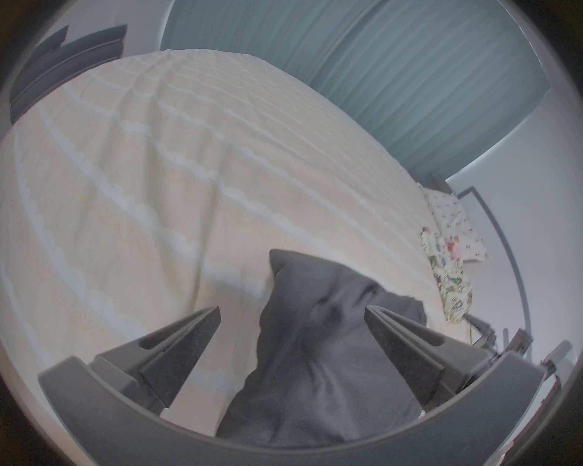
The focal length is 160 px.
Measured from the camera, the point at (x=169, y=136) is 5.6 in away.
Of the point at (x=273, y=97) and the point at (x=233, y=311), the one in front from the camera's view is the point at (x=233, y=311).
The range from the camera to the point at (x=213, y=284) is 4.4 in.
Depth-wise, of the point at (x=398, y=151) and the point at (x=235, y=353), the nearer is the point at (x=235, y=353).
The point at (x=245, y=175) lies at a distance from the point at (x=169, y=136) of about 4.3 in.
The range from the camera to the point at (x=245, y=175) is 7.0 in.
